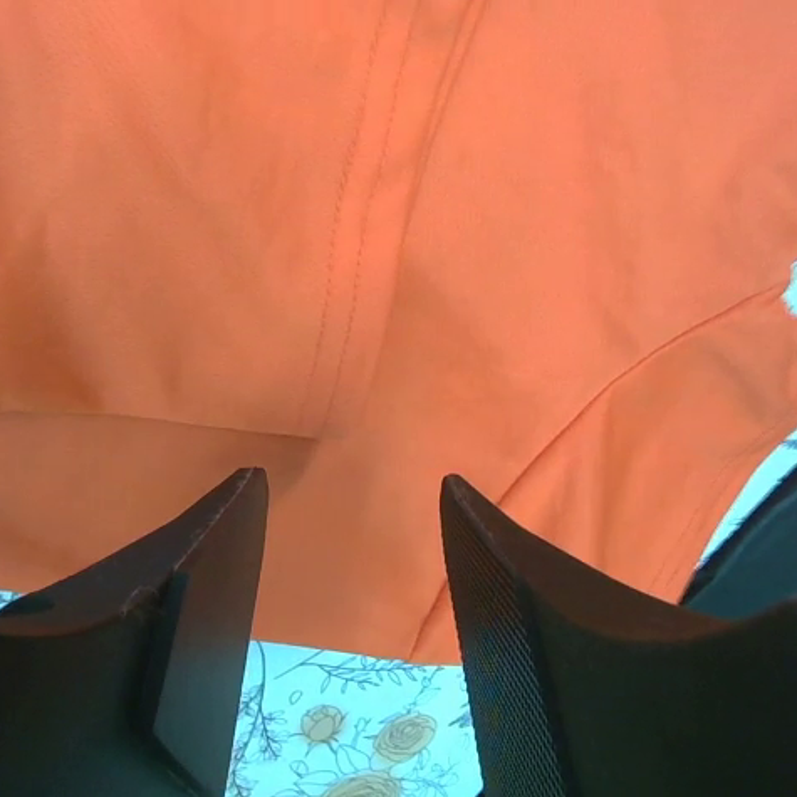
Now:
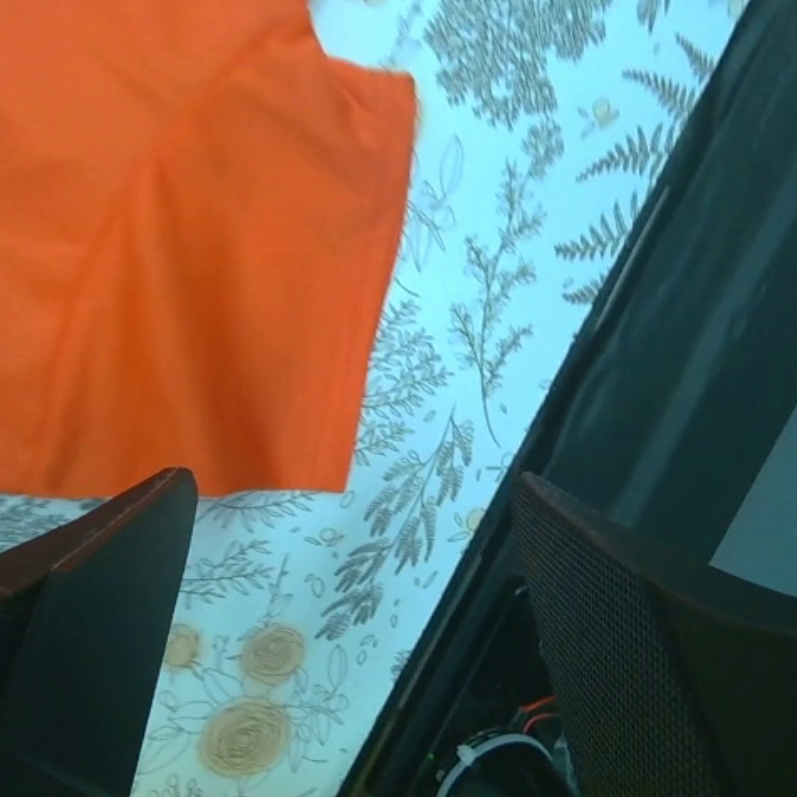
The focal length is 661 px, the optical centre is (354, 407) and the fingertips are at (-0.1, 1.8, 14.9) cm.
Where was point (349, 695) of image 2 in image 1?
[461, 774]
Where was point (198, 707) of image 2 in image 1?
[324, 775]
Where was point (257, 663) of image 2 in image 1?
[389, 743]
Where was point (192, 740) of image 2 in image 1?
out of view
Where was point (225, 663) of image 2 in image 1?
[360, 741]
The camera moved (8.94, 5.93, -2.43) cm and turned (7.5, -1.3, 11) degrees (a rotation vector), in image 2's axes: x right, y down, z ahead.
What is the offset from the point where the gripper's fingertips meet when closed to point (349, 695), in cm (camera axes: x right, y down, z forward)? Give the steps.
Same point in image 1: (461, 774)
Lens distortion: small
Corrected for the turn = (461, 774) rotated by (-7.5, 1.3, -11) degrees = (569, 866)
Shift in x = 569 - 349 = 220 px
Pixels from centre = 569 - 354 = 215 px
Depth = (focal length * move right - pixels from centre * move ahead) / shift = (661 * 8.94 - 215 * (-2.43)) / 220 = (5909.34 - (-522.45)) / 220 = 6431.79 / 220 = 29.2 cm
Right of the camera = (x - centre x) * depth / focal length = (349 - 354) * 29.2 / 661 = -0.2 cm
Down from the camera = (y - centre y) * depth / focal length = (695 - 407) * 29.2 / 661 = 12.7 cm
Offset = (right, down, depth) - fingertips = (-0.2, 12.7, 29.2) - (-0.1, 1.8, 14.9) = (-0.1, 10.9, 14.3) cm
Is that point where the fingertips would close? no
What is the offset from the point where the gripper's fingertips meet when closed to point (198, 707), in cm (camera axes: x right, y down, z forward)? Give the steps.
Same point in image 1: (324, 775)
Lens distortion: small
Corrected for the turn = (324, 775) rotated by (-7.5, 1.3, -11) degrees = (423, 895)
Shift in x = 423 - 198 = 225 px
Pixels from centre = 423 - 354 = 69 px
Depth = (focal length * move right - pixels from centre * move ahead) / shift = (661 * 8.94 - 69 * (-2.43)) / 225 = (5909.34 - (-167.67)) / 225 = 6077.01 / 225 = 27.0 cm
Right of the camera = (x - centre x) * depth / focal length = (198 - 354) * 27.0 / 661 = -6.4 cm
Down from the camera = (y - centre y) * depth / focal length = (707 - 407) * 27.0 / 661 = 12.3 cm
Offset = (right, down, depth) - fingertips = (-6.4, 12.3, 27.0) - (-0.1, 1.8, 14.9) = (-6.3, 10.5, 12.1) cm
Is that point where the fingertips would close? no
